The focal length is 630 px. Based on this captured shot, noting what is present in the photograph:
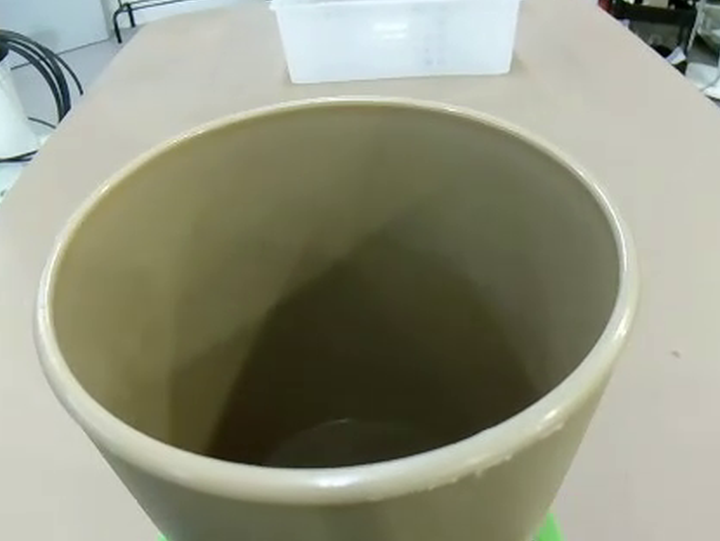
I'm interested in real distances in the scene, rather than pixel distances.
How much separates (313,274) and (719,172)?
37.9cm

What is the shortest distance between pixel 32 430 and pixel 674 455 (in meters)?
0.285

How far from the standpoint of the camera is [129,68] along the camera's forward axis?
2.080 ft

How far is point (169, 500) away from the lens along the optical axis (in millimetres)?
66

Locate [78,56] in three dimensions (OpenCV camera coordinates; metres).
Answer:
(-1.779, -1.397, 3.592)

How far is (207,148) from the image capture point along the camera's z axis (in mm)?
115

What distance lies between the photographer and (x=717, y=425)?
0.776 feet

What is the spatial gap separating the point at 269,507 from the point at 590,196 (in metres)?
0.066

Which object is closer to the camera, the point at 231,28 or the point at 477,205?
the point at 477,205

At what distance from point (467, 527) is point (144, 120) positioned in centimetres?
51.4

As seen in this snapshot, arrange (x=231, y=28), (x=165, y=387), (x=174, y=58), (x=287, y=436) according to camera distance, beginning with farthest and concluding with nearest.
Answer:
1. (x=231, y=28)
2. (x=174, y=58)
3. (x=287, y=436)
4. (x=165, y=387)

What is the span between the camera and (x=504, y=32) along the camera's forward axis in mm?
513

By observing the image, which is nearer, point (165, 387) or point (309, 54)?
point (165, 387)

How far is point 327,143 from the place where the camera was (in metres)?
0.123

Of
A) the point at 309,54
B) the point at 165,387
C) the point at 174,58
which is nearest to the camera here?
the point at 165,387

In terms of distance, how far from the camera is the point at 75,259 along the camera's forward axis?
92 mm

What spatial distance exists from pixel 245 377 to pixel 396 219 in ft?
0.167

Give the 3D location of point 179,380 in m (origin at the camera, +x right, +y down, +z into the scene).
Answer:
(-0.038, 0.023, 0.126)

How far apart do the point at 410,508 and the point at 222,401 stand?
3.44 inches

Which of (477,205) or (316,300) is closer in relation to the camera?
(477,205)

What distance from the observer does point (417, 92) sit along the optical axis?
1.672 ft

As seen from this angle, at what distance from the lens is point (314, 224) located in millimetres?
131

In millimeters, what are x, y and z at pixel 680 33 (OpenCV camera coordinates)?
(1466, -1121, 2505)
